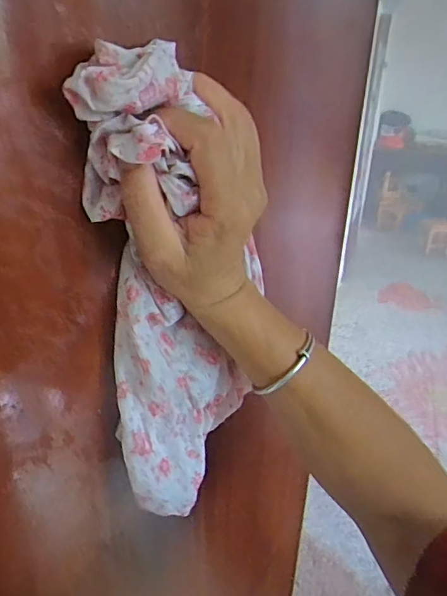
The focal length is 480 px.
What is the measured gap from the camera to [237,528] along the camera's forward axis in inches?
43.28

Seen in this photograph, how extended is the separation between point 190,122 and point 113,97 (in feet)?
0.139

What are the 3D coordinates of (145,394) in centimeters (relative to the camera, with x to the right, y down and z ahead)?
(-5.5, 6.9, 33.7)

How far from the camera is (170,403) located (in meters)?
0.345

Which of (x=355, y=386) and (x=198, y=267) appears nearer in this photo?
(x=198, y=267)

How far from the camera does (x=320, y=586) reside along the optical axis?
4.941 feet

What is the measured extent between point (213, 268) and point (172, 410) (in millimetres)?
121

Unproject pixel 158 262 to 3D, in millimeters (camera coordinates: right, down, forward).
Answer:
(-38, -21, 280)

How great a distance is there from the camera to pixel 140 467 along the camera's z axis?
0.352 m

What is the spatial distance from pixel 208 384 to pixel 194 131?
0.184 m

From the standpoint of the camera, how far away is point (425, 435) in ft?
8.449

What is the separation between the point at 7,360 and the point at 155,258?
10.9 centimetres

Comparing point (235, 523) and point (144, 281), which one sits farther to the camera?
point (235, 523)

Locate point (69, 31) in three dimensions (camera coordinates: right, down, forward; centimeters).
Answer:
(-8.0, -13.8, 24.7)

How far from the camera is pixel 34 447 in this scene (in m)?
0.318

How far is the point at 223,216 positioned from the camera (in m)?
0.267

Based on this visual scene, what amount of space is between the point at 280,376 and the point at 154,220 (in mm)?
142

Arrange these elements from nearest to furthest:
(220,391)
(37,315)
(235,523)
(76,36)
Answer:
(76,36) < (37,315) < (220,391) < (235,523)

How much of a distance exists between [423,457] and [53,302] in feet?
0.917

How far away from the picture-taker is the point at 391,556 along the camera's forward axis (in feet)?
1.076

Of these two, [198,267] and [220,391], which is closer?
[198,267]

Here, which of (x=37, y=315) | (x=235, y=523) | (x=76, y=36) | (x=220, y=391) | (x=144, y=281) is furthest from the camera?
(x=235, y=523)

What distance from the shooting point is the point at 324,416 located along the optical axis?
1.098 feet
